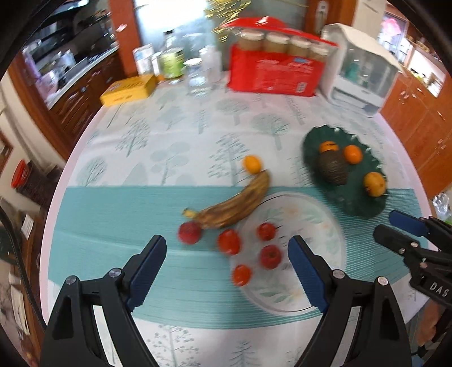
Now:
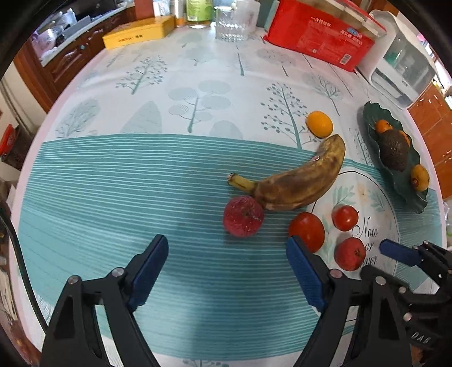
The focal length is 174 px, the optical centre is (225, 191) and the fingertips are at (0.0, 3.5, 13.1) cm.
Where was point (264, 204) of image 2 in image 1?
[201, 226]
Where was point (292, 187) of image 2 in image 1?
[214, 215]
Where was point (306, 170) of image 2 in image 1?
[225, 203]
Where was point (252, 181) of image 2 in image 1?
[195, 213]
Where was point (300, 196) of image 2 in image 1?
[220, 220]
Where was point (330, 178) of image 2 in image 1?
[244, 206]
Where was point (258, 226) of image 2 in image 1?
[195, 238]
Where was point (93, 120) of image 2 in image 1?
[103, 175]
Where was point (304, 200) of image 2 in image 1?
[224, 222]
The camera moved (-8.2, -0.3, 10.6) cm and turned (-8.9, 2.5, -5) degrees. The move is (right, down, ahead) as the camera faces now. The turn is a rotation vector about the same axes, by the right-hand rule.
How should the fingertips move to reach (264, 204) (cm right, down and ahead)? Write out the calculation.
Same point in image 1: (201, 226)
Lens distortion: small
With the camera's turn undone = (201, 226) rotated by (8.9, -2.5, 5) degrees = (192, 196)
Shift in x = 192 − 264 = -72 px
Pixels from centre = 192 − 225 = -33 px
Depth = (focal length × move right − pixels from centre × move ahead) / shift = (174 × (-8.2) − (-33) × 10.6) / (-72) = (-1426.8 − (-349.8)) / (-72) = -1077 / (-72) = 15.0 cm
Right of the camera = (x − centre x) × depth / focal length = (264 − 225) × 15.0 / 174 = 3.4 cm
Down from the camera = (y − centre y) × depth / focal length = (204 − 191) × 15.0 / 174 = 1.1 cm
From the fingertips = (right, down, depth) − fingertips = (3.4, 1.1, 15.0) − (0.0, 3.5, 13.1) = (3.4, -2.4, 1.9) cm
Between the fingers? no
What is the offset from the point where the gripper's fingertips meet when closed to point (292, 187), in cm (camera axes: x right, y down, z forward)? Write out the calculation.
Same point in image 1: (214, 215)
Lens distortion: small
With the camera's turn undone = (214, 215) rotated by (8.9, -2.5, 5) degrees = (206, 187)
Shift in x = 206 − 292 = -86 px
Pixels from centre = 206 − 225 = -19 px
Depth = (focal length × move right − pixels from centre × move ahead) / shift = (174 × (-8.2) − (-19) × 10.6) / (-86) = (-1426.8 − (-201.4)) / (-86) = -1225.4 / (-86) = 14.2 cm
Right of the camera ≈ 5.9 cm
Down from the camera ≈ -0.3 cm
From the fingertips = (right, down, depth) − fingertips = (5.9, -0.3, 14.2) − (0.0, 3.5, 13.1) = (5.9, -3.8, 1.1) cm
Between the fingers? no
